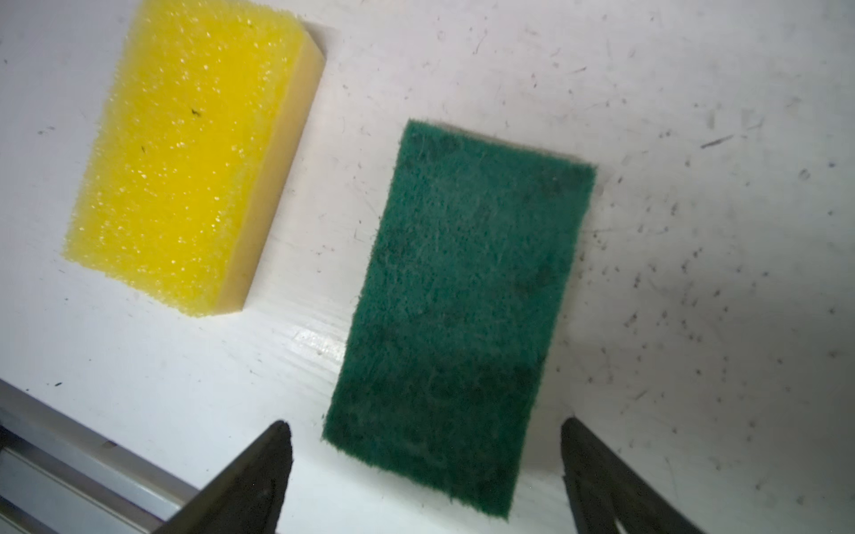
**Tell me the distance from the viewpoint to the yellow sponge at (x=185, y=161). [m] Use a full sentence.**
In camera coordinates, the yellow sponge at (x=185, y=161) has a depth of 0.117 m.

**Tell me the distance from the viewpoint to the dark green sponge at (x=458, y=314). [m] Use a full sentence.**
In camera coordinates, the dark green sponge at (x=458, y=314) has a depth of 0.105 m.

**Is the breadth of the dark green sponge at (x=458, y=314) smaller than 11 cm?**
yes

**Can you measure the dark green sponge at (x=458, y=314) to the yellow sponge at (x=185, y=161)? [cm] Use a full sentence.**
Going straight from the dark green sponge at (x=458, y=314) to the yellow sponge at (x=185, y=161) covers 11.9 cm.

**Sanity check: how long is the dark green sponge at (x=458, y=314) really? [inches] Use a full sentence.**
Measured end to end, the dark green sponge at (x=458, y=314) is approximately 4.5 in.

